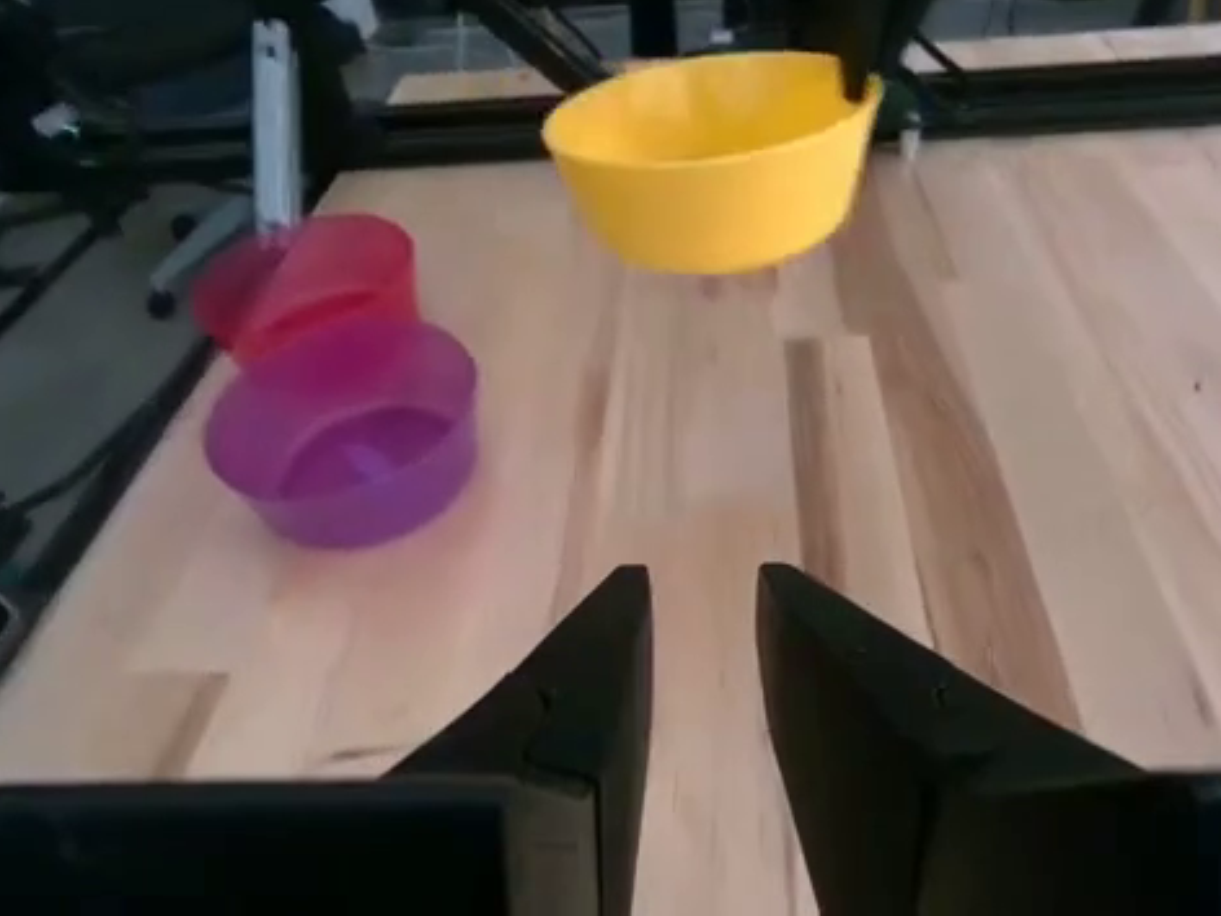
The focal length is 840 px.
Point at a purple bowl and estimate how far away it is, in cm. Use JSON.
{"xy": [340, 433], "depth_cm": 41.8}
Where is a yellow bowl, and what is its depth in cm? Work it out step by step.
Location: (679, 208)
Edges: (562, 174), (861, 154)
Size in the image = √((861 - 562)² + (174 - 154)²) = 300 px
Real size ≈ 10.0 cm
Distance from the camera = focal length · real size / size in the image = 840 · 10.0 / 300 = 28.0 cm
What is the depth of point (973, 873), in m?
0.054
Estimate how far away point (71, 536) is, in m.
0.387
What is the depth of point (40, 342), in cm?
217.3
